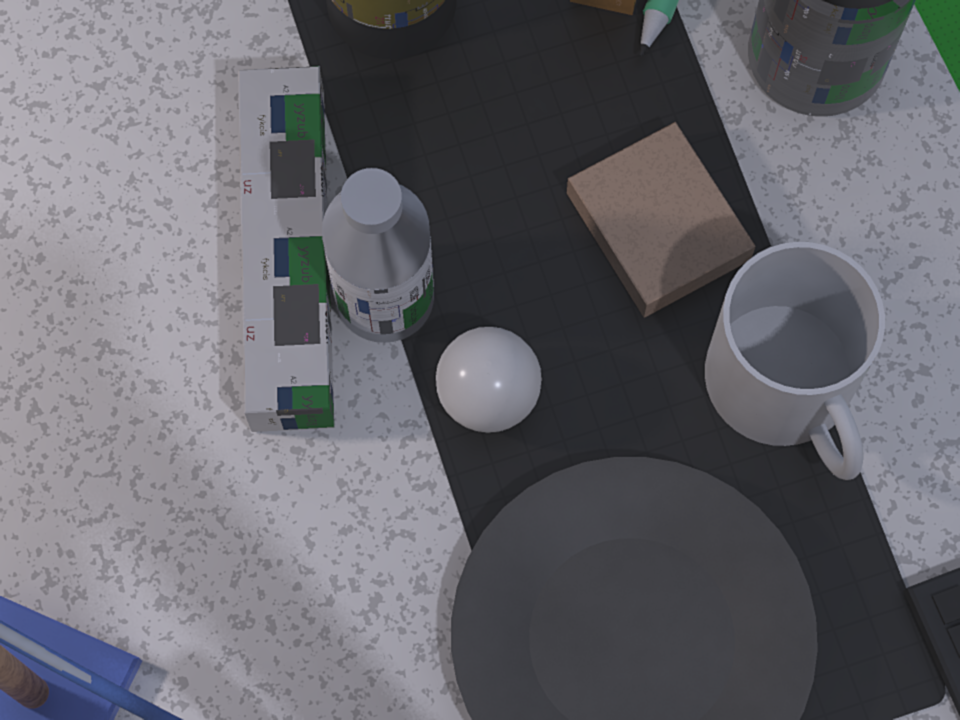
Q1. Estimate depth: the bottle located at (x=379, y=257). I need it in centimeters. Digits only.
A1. 108.4

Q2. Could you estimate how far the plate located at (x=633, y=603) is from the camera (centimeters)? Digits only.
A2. 114.4

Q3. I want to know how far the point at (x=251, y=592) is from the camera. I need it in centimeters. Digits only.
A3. 115.2

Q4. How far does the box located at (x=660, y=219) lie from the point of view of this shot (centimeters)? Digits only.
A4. 119.0

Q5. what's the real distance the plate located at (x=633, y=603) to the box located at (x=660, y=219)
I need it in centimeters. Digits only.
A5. 21.3

